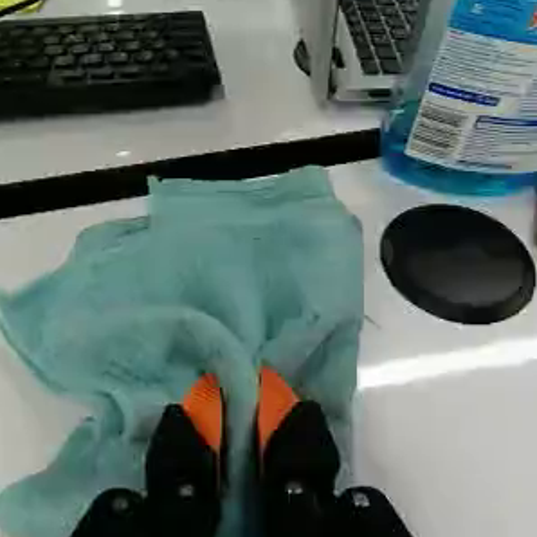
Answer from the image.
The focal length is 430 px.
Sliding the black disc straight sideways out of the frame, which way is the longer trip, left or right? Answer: Left.
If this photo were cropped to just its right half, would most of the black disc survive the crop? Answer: Yes.
